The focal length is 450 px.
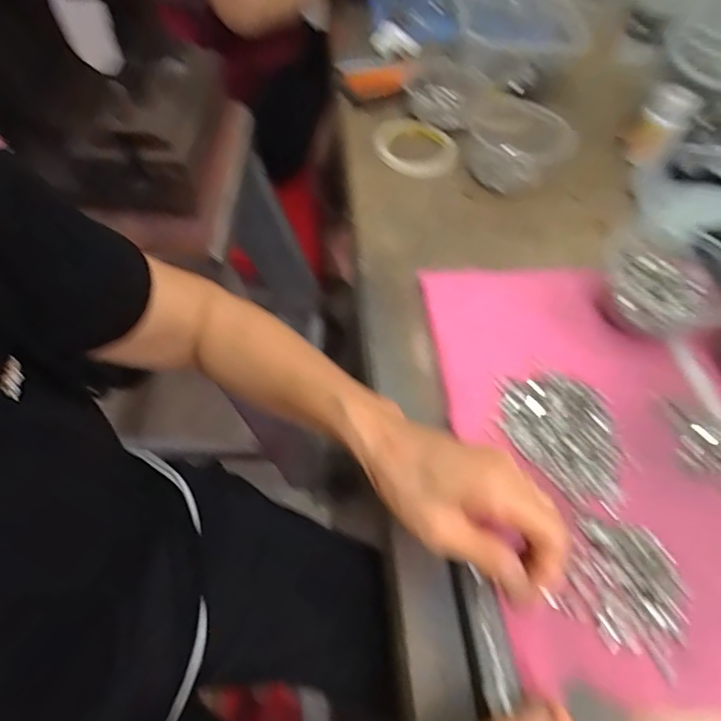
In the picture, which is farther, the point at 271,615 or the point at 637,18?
the point at 637,18

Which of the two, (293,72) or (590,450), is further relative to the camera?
(293,72)

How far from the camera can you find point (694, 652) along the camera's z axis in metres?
0.289

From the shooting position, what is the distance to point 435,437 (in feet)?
0.920

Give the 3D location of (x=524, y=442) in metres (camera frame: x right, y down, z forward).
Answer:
(0.131, 0.065, 0.362)

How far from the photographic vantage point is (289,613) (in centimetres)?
42.6

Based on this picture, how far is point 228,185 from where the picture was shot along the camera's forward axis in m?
0.598

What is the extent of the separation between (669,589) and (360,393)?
0.815ft

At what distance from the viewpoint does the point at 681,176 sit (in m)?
0.559

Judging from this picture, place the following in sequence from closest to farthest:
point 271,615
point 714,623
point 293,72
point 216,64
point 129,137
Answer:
point 714,623
point 271,615
point 129,137
point 216,64
point 293,72

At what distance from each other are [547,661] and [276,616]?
243 mm

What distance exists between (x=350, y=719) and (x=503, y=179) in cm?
92.0

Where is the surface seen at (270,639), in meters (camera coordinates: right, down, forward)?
(-0.084, 0.261, 0.423)

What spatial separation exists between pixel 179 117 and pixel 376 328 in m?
0.351

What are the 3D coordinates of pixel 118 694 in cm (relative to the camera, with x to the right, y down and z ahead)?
(-17.4, 24.0, 32.5)

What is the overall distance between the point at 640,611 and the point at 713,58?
57.8 centimetres

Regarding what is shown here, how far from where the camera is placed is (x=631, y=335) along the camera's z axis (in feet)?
1.375

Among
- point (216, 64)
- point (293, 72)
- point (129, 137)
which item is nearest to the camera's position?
point (129, 137)

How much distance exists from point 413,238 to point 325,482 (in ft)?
1.945

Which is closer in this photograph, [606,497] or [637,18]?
[606,497]

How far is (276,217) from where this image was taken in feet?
2.779

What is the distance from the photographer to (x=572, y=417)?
1.199 ft

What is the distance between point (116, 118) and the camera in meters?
0.471
